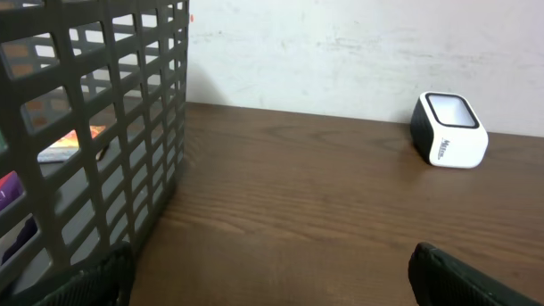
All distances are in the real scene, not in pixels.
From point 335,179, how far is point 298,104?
0.780 feet

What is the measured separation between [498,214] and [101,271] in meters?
0.459

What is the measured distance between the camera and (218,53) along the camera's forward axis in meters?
0.558

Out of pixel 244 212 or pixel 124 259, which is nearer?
pixel 124 259

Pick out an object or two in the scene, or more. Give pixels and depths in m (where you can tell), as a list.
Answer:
- scanner (448, 129): 0.443 m
- basket (89, 128)

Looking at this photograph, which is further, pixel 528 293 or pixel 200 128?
pixel 200 128

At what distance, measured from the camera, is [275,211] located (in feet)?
1.146

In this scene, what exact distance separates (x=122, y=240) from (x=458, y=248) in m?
0.346

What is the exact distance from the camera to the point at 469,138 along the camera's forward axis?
0.444 metres

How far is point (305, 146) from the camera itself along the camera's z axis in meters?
0.487

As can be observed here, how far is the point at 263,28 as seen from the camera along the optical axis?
53.0 cm

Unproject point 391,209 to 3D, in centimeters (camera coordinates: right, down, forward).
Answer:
(15.2, 7.2, 37.0)

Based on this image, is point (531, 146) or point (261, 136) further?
point (531, 146)

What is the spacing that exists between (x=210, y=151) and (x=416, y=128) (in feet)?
1.187

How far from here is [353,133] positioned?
545mm

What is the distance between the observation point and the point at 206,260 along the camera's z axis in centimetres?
28.4

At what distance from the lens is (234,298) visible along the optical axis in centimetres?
25.3

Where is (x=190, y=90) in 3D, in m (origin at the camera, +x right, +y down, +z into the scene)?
(-0.169, -0.129, 0.601)
